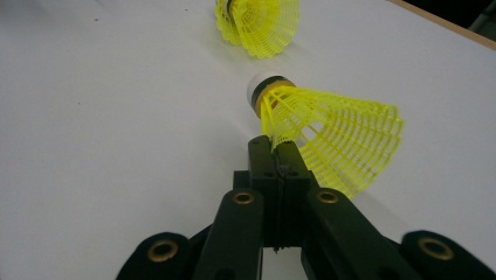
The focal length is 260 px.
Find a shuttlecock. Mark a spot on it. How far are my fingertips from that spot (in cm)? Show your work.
Where the fingertips would meet: at (267, 154), depth ≈ 11.2 cm
Shuttlecock: at (257, 22), depth ≈ 25.5 cm
Ahead = object depth - fingertip depth = 25.5 - 11.2 = 14.3 cm
Right of the fingertips ≈ 0.2 cm
Down from the fingertips ≈ -12.4 cm
Straight-line distance = √(ahead² + right² + down²) = √(14.3² + 0.2² + (-12.4)²) = 18.9 cm
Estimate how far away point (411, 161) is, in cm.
18.8
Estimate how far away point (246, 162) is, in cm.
16.9
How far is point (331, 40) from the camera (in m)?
0.288
